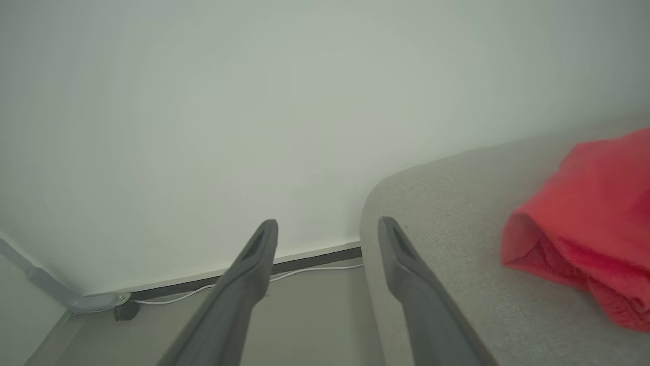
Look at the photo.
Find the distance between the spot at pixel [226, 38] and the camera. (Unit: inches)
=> 17.1
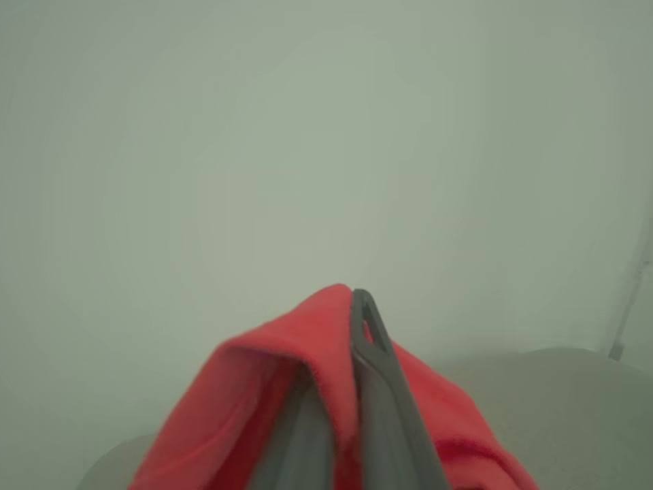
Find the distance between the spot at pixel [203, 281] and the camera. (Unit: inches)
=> 21.6
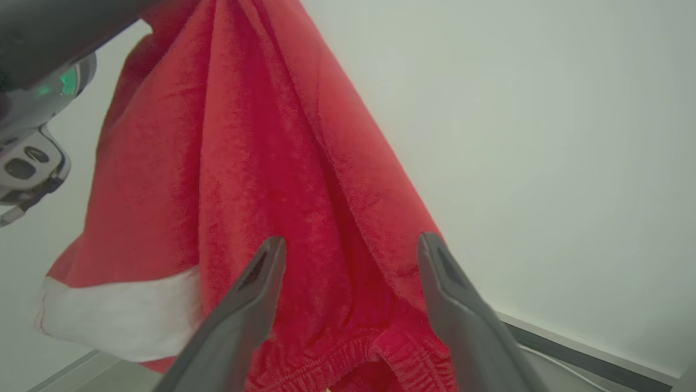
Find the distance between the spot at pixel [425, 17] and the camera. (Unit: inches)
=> 23.0
